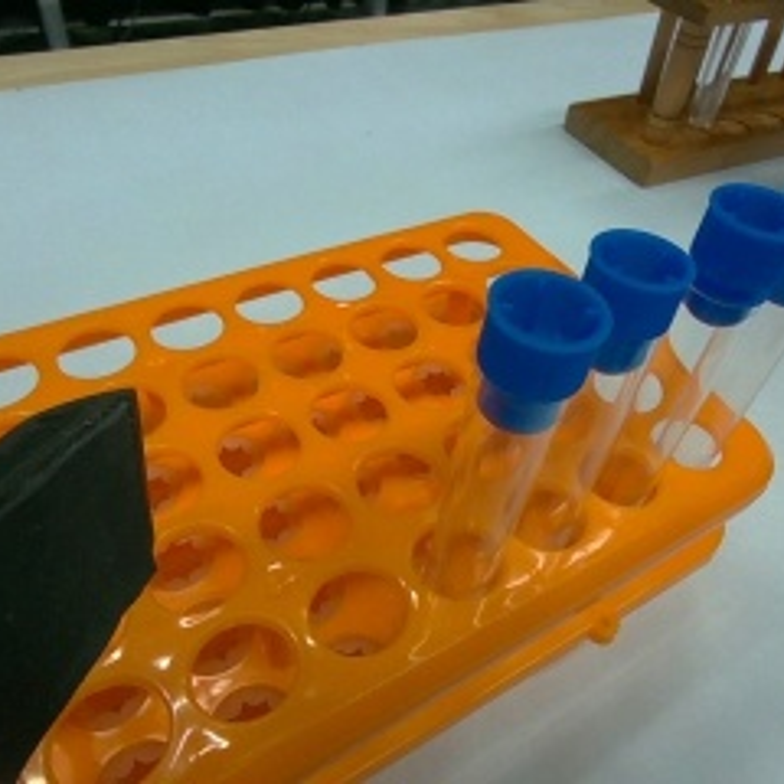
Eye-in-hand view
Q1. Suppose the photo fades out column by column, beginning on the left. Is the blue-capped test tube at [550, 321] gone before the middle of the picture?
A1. no

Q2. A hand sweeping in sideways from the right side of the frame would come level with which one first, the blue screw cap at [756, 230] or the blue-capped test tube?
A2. the blue screw cap

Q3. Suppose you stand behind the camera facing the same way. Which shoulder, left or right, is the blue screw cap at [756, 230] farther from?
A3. left

